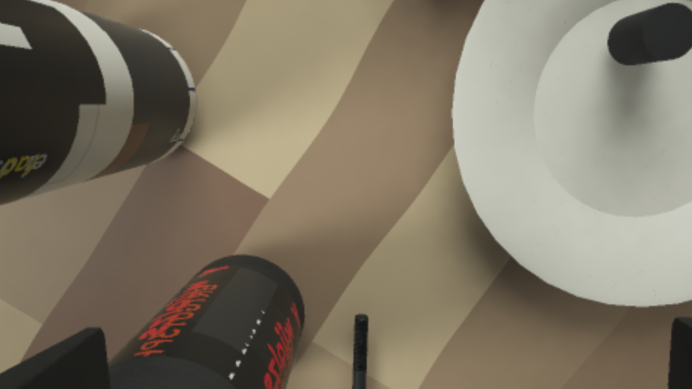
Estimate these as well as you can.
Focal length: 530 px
| range to the plate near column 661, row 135 from gripper tips | 0.167 m |
| range to the bolt near column 360, row 371 from gripper tips | 0.130 m |
| range to the bottle near column 196, row 385 from gripper tips | 0.054 m |
